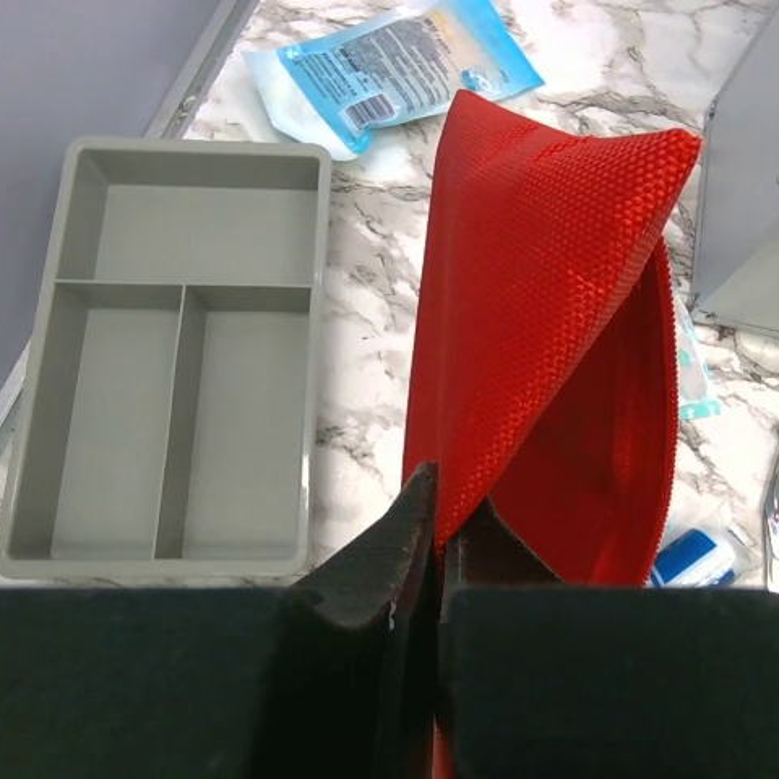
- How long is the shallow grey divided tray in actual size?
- ~23.7 cm
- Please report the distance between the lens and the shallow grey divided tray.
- ~31.5 cm
